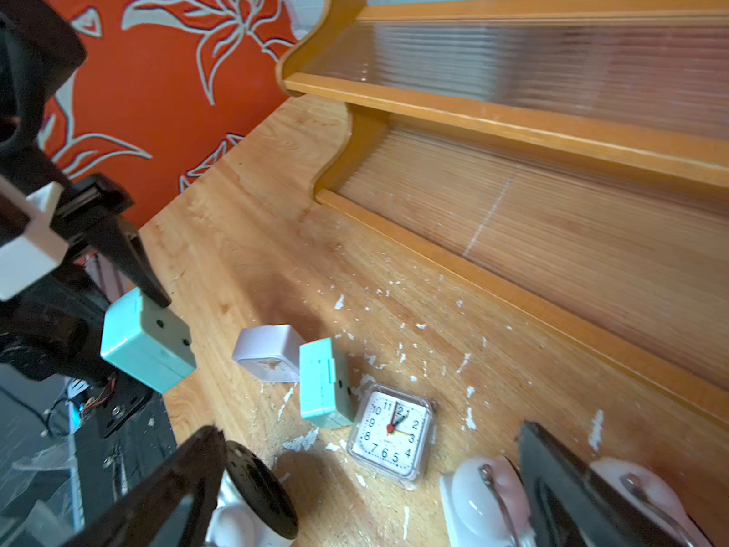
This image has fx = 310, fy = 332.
Is point column 279, row 232 nearer to the camera than point column 171, row 116, or the other way round?
point column 279, row 232
Distance between point column 12, row 352 and point column 279, row 232 please
I'd say 31.4 centimetres.
Point column 370, row 453 is less than 60 centimetres from camera, true? True or false?
true
In this picture, how far from the camera is point column 17, row 424?
It's roughly 45.8 centimetres from the lens.
what depth is point column 12, row 352 at
The camera is 33.3 centimetres from point column 12, row 352.
Say which is more distant from the camera: point column 377, row 156 or point column 58, row 334.
Point column 377, row 156 is further away.
